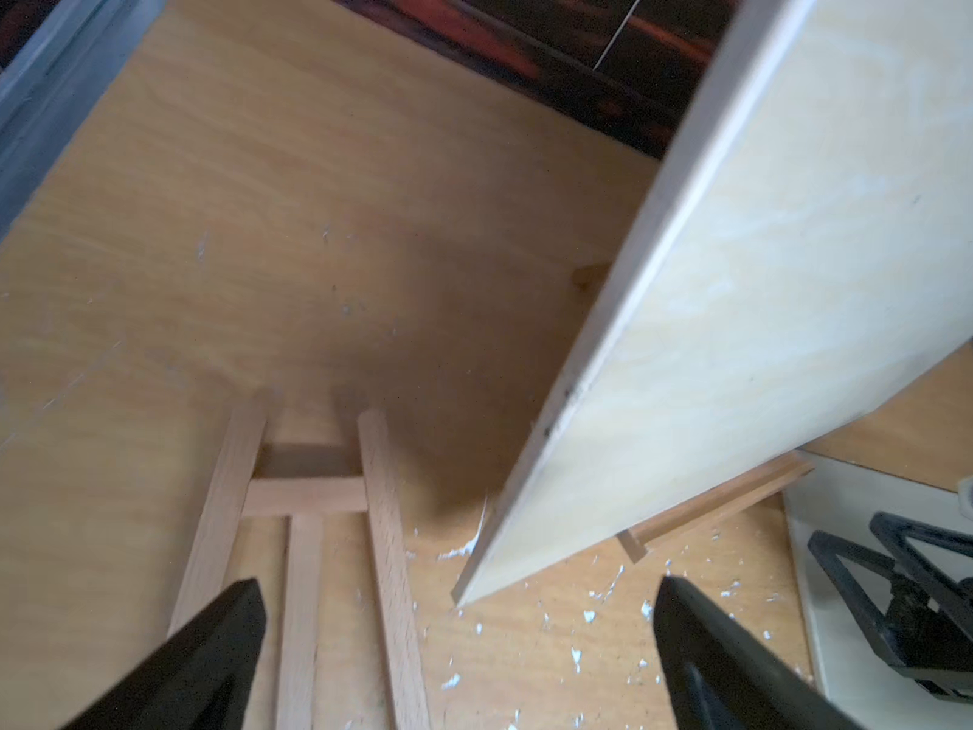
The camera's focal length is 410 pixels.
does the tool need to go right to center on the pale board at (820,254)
yes
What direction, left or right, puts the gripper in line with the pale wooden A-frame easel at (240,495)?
left
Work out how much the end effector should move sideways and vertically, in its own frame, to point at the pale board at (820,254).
right by 9.3 cm, up by 6.6 cm
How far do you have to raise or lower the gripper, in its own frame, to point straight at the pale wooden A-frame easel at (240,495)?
down by 6.5 cm
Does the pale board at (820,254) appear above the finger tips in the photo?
yes
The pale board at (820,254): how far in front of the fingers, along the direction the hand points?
4.1 cm
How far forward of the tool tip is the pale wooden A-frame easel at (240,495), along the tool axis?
10.2 cm
